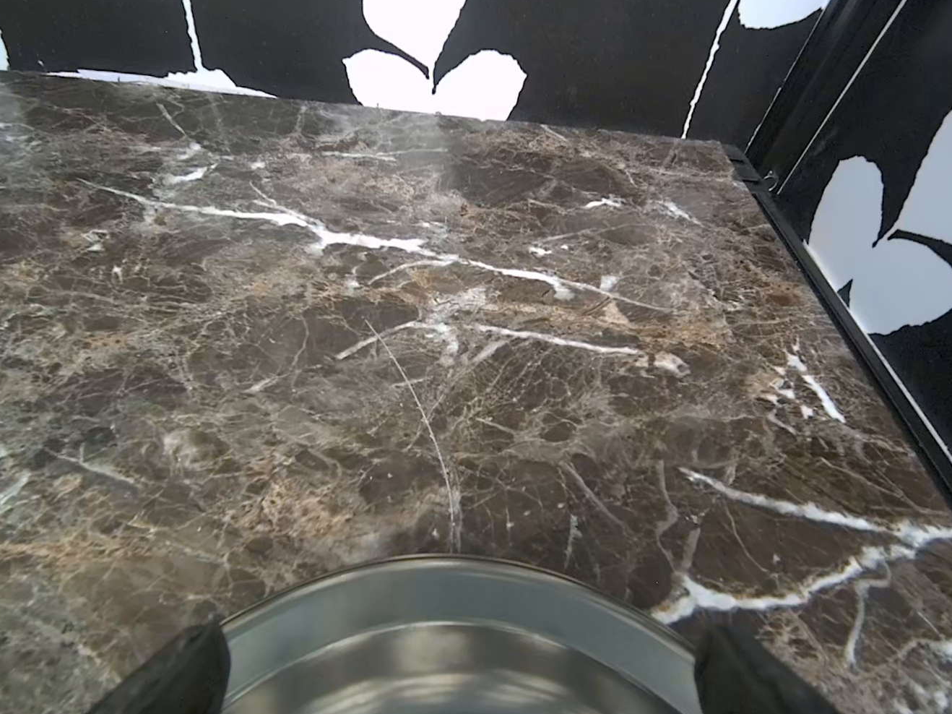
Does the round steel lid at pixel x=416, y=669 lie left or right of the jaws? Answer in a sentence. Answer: The round steel lid at pixel x=416, y=669 is positioned to the gripper's left.
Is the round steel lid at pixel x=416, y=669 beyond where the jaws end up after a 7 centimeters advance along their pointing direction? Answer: No.
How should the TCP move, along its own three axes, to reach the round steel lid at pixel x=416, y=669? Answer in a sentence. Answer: The hand-frame displacement from the fingertips to the round steel lid at pixel x=416, y=669 is 1.3 centimeters left, 5.3 centimeters down and 3.0 centimeters forward.
